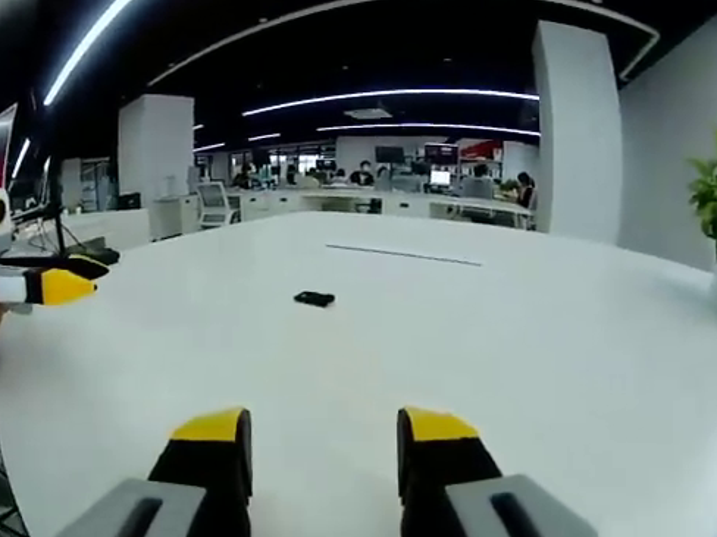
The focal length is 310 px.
Between pixel 435,360 and pixel 156,94, what's closest to the camera?
pixel 435,360

How far is pixel 401,141 from pixel 97,264, in inches?
229.0

which one is more distant pixel 102,376 or pixel 401,141
pixel 401,141

